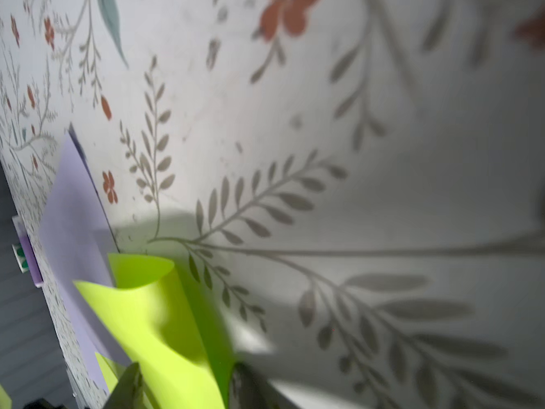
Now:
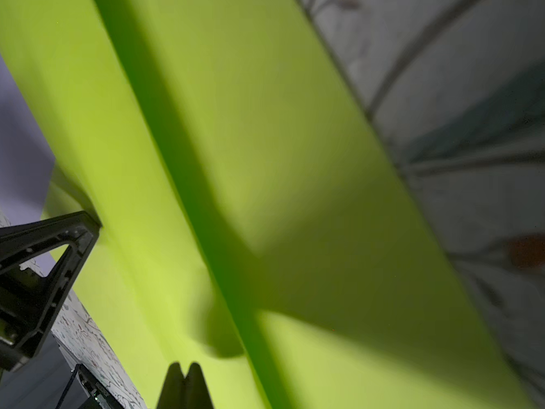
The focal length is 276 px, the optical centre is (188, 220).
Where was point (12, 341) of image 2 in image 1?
out of view
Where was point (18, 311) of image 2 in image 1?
out of view
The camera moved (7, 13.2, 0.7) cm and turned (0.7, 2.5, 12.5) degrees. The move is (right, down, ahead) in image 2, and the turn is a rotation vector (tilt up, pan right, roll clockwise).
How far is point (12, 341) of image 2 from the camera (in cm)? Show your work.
Same point in image 1: out of view, so can't triangulate
Estimated depth ≈ 14.5 cm
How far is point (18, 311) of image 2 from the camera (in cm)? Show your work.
Same point in image 1: out of view, so can't triangulate
Estimated depth ≈ 15.0 cm
